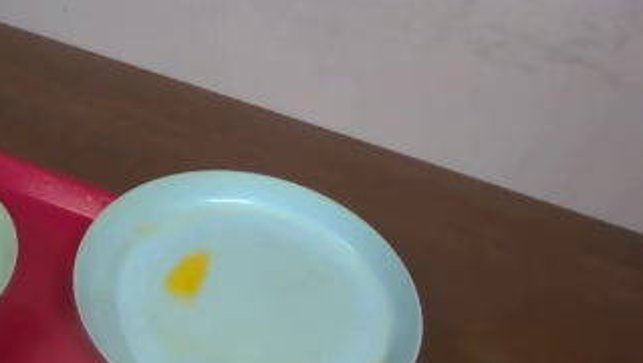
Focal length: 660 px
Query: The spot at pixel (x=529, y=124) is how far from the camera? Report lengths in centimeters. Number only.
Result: 61.5
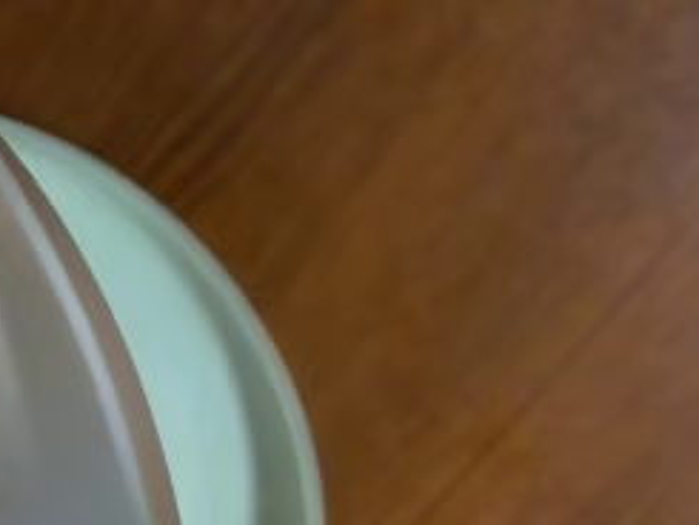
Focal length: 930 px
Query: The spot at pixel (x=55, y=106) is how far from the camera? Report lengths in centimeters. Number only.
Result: 20.5
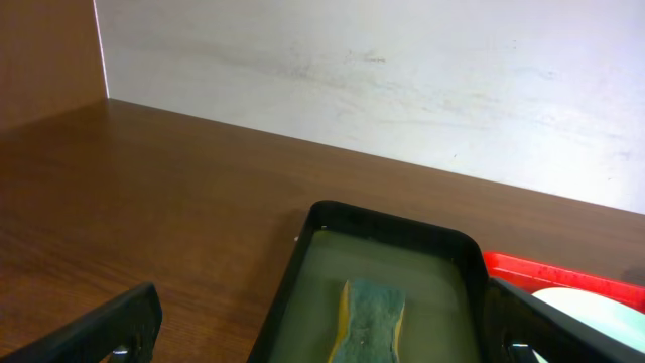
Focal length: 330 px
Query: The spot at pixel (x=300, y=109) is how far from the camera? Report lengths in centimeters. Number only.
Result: 61.7
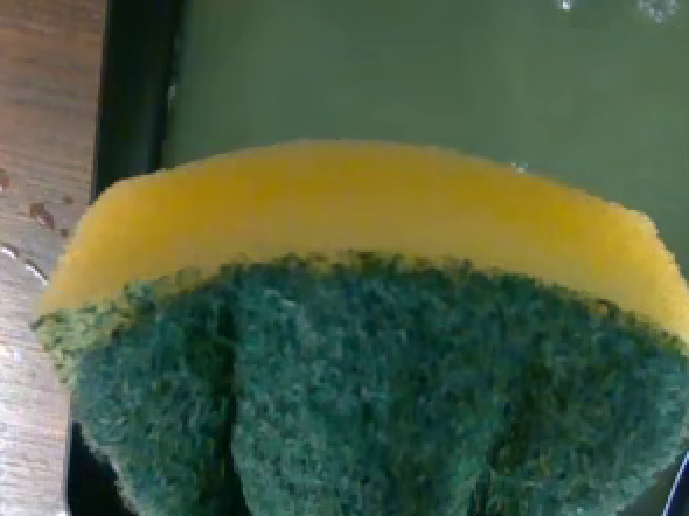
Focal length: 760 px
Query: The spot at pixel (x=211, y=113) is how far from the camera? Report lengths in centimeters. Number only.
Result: 21.2
